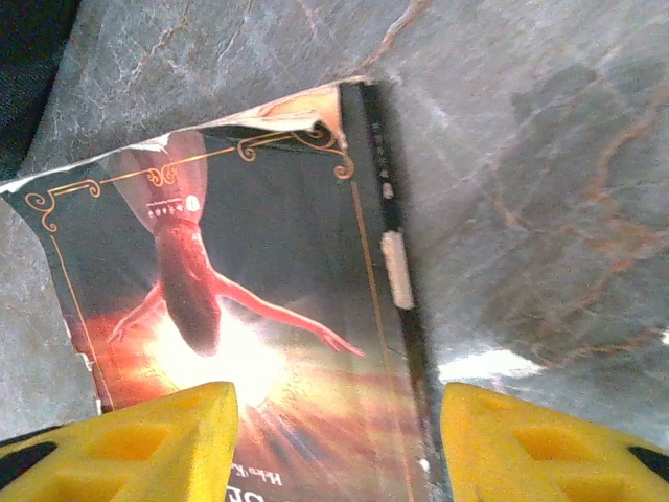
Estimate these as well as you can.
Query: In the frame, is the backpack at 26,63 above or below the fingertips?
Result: above
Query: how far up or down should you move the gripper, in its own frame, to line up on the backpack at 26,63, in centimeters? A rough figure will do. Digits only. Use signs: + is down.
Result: -7
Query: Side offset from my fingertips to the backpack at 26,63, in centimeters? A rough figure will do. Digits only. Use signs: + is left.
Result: 11
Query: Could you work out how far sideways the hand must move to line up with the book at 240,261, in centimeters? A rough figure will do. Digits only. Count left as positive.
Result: 3
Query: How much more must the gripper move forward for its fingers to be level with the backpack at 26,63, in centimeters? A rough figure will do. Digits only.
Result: 9
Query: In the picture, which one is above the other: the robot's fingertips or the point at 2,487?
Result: the robot's fingertips
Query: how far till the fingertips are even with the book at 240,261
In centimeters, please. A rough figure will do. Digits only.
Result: 4
